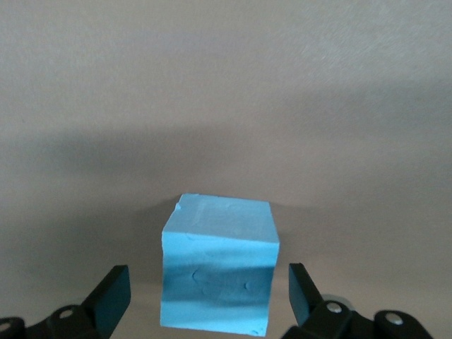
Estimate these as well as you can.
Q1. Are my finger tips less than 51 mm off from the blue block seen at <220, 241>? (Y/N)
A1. Y

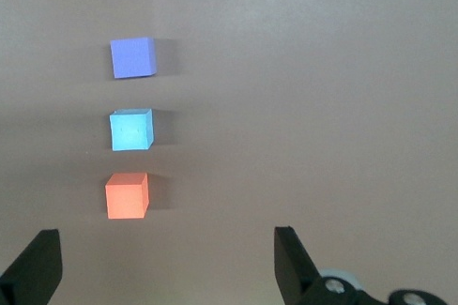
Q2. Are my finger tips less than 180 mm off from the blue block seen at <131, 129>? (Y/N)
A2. N

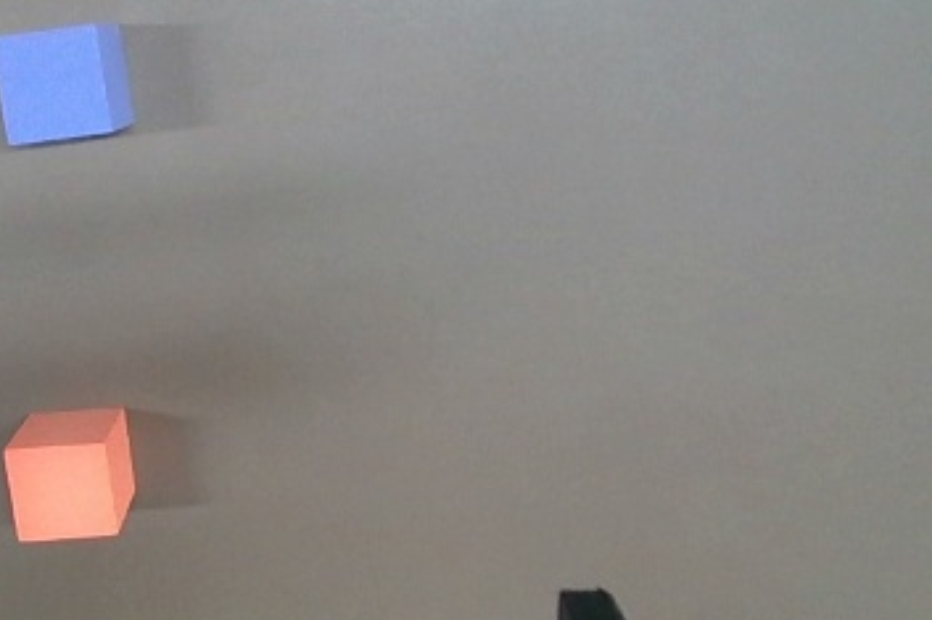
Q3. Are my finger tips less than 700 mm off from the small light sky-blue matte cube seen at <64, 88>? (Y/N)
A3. Y

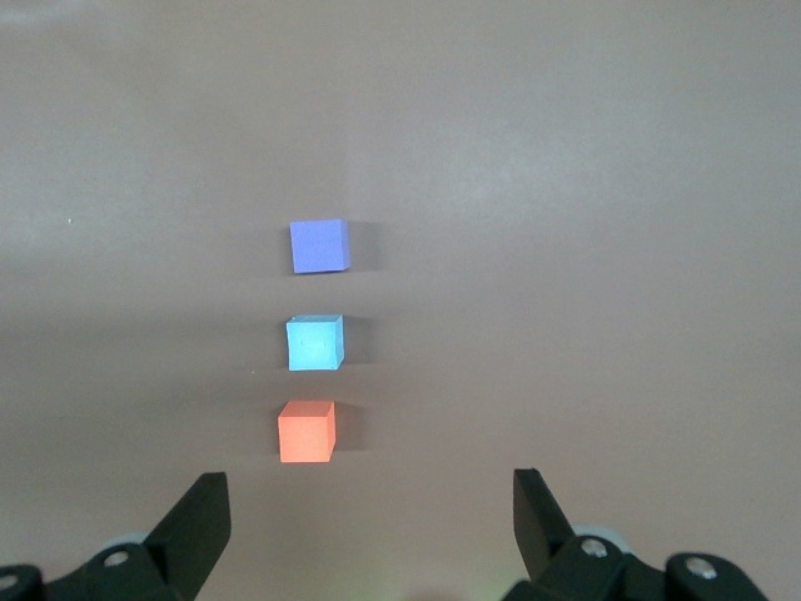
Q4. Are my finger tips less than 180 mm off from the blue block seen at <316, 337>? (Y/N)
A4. N

